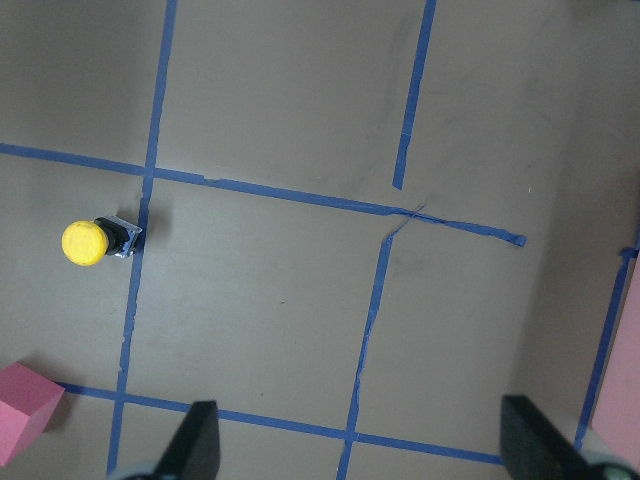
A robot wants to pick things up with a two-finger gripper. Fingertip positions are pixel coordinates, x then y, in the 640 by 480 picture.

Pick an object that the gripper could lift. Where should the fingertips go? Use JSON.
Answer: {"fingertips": [[92, 207], [110, 270]]}

